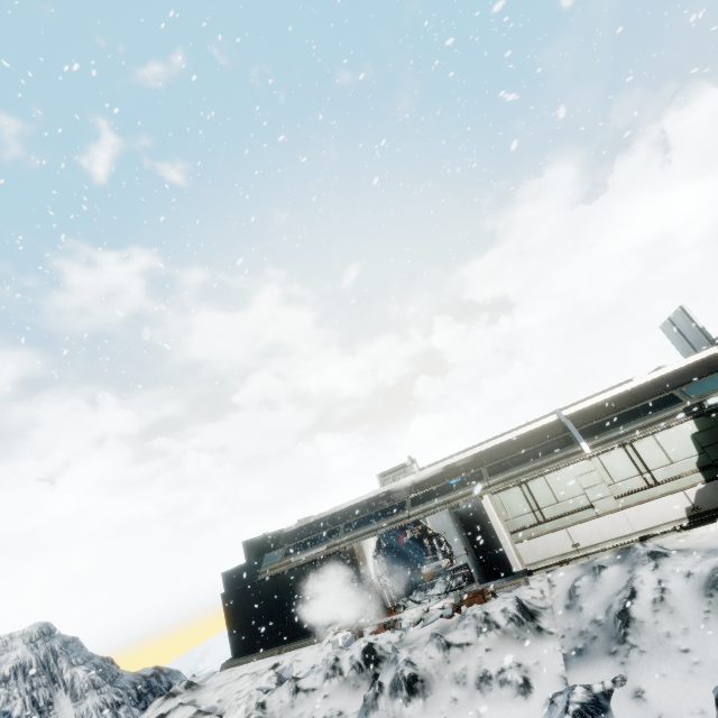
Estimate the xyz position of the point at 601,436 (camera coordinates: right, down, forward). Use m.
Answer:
(8.69, 2.79, 12.84)

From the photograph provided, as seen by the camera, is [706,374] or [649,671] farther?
[706,374]

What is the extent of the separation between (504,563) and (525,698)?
551cm

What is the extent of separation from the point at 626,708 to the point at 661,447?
7813 mm

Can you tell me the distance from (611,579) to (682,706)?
3.66 m

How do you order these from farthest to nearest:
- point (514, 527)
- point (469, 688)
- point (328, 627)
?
point (328, 627) > point (514, 527) > point (469, 688)

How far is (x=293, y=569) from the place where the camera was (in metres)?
16.5

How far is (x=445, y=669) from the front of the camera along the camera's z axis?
9320 millimetres

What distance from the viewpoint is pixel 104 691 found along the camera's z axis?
1472 cm

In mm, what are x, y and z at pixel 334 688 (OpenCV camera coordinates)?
(-703, 9595, 10461)

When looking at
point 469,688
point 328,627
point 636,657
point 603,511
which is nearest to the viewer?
point 636,657

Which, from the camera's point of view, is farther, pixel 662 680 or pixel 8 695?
pixel 8 695

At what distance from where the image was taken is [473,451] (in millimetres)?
17016

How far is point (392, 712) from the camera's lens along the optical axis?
898cm

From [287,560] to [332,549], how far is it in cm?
278

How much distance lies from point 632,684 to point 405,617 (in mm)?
7956

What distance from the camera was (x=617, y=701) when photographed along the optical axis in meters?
6.79

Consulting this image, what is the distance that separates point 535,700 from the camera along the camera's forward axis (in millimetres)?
7609

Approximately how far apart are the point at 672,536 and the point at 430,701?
864 cm

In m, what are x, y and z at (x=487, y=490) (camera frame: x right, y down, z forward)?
(4.96, 5.09, 13.87)

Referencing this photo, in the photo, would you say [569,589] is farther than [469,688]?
Yes

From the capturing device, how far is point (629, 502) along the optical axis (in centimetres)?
1165

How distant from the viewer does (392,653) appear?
10.7 m
